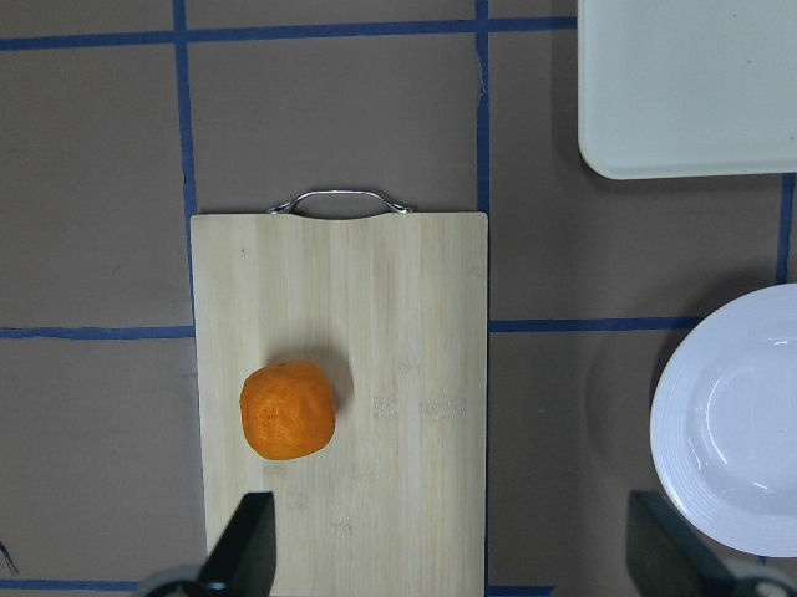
> I'm teleoperating. How do I nudge the gripper in its own frame to get to the bamboo cutting board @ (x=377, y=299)? Answer in inches. Use signs: + is right and up and forward.
[-1.4, 0.9, 12.5]
> Is the round white plate @ (x=724, y=417) sitting left or right of the fingertips?
right
> To grab the orange, do I steer left or right?
left
> Is the gripper going to be short of the round white plate @ (x=724, y=417) even after moving 6 inches in the direction it points? Reply YES or NO.
YES
